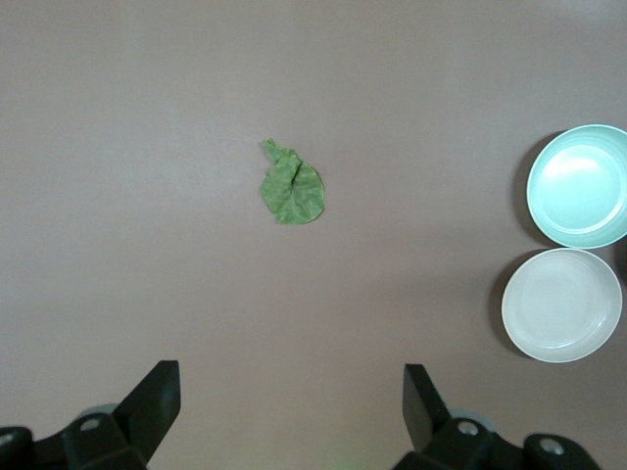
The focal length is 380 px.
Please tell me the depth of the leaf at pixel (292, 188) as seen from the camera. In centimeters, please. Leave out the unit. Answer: 63.5
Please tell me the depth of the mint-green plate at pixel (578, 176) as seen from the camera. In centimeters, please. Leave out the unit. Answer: 61.9
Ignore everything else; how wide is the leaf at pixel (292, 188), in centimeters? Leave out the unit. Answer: 9.8
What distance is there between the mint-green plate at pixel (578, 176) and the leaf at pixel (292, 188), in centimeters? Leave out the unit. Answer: 47.2
